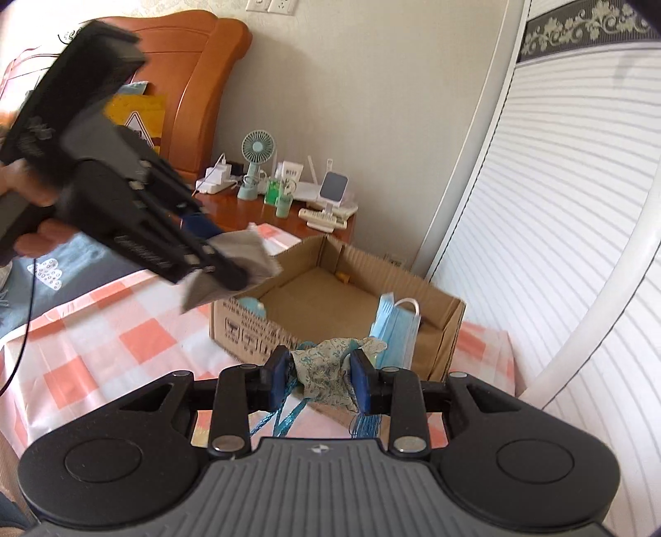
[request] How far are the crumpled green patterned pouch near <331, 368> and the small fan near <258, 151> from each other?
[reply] Looks like 83.8 cm.
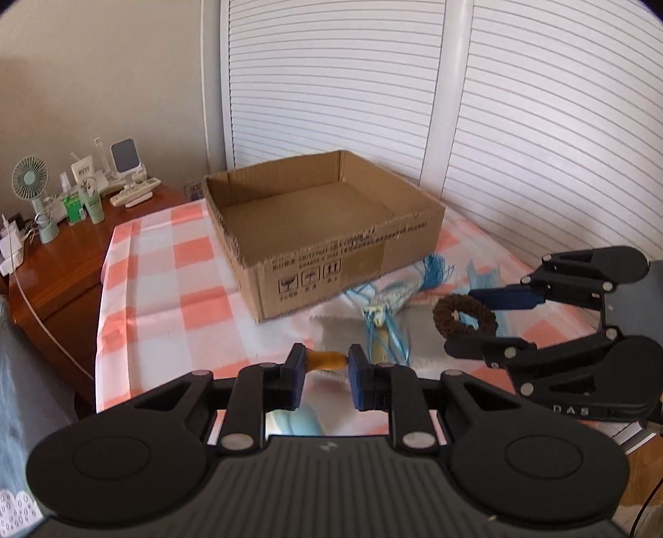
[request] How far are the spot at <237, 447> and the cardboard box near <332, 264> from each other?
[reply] Looks like 25.8 cm.
